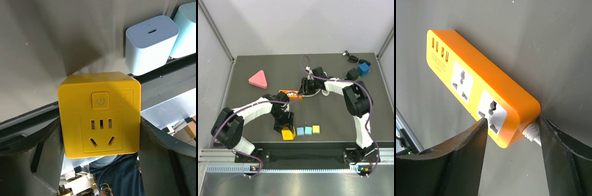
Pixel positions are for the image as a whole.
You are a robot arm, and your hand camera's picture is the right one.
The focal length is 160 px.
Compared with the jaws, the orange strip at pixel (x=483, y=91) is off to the left.
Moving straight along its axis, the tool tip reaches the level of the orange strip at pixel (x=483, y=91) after 0.016m.
